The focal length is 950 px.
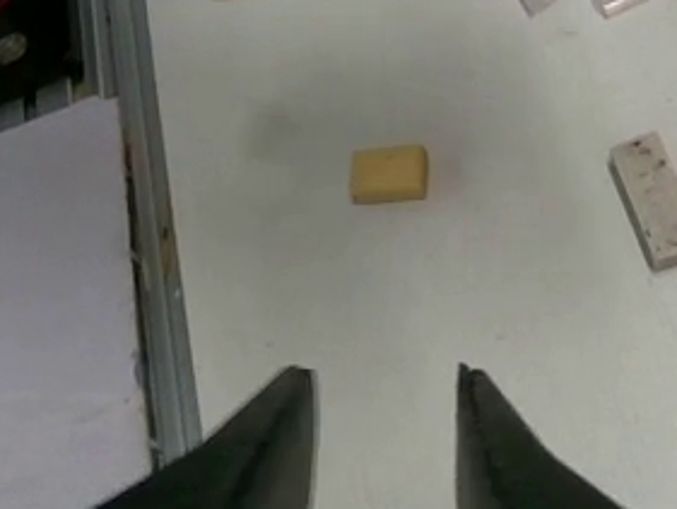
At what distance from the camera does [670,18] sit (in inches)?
15.83

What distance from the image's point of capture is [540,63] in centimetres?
41.7

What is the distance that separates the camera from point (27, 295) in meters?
0.468

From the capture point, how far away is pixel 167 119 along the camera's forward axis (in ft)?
1.600

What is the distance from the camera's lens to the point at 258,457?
105mm

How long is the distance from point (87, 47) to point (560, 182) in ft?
0.903

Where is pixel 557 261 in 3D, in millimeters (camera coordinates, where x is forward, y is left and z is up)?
(377, -89, -3)

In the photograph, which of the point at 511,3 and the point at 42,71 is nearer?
the point at 511,3

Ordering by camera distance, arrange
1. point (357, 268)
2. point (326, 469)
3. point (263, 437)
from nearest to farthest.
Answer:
point (263, 437) < point (326, 469) < point (357, 268)

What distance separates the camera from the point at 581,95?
1.323ft

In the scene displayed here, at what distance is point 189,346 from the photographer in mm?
428

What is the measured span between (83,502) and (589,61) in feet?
0.952

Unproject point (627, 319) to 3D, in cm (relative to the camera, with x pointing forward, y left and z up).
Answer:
(35.7, -11.2, -2.5)

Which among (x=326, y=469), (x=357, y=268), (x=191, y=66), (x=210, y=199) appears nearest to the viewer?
(x=326, y=469)

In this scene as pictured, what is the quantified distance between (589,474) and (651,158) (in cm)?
12.8

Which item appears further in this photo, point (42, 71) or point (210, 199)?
point (42, 71)

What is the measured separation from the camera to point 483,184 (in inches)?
15.92

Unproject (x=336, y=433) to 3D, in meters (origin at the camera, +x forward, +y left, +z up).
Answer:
(0.384, 0.000, -0.073)

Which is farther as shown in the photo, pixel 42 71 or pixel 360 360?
pixel 42 71

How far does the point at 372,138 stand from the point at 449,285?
8.4cm

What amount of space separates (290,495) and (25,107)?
47.0cm

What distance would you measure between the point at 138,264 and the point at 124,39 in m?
0.137

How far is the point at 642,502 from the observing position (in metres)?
0.328
